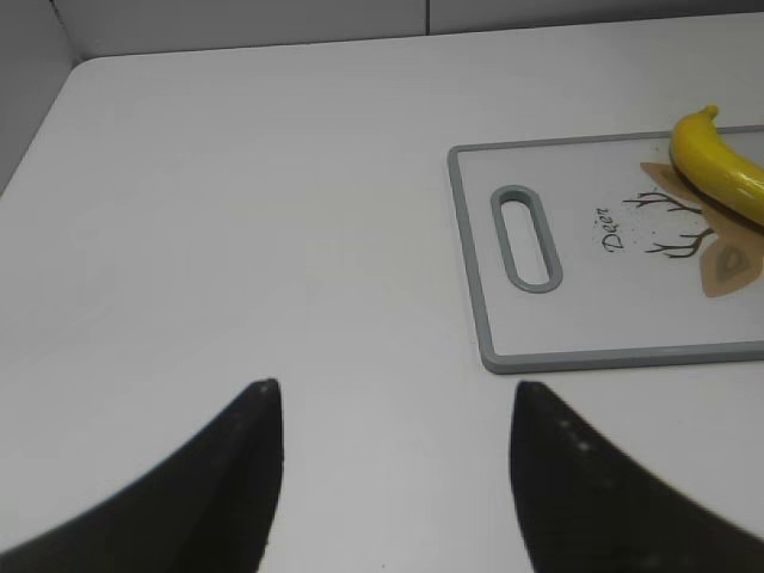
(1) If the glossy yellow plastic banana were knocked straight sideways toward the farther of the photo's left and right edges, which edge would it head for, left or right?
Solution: Left.
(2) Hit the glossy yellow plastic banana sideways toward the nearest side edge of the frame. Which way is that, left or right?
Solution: Right.
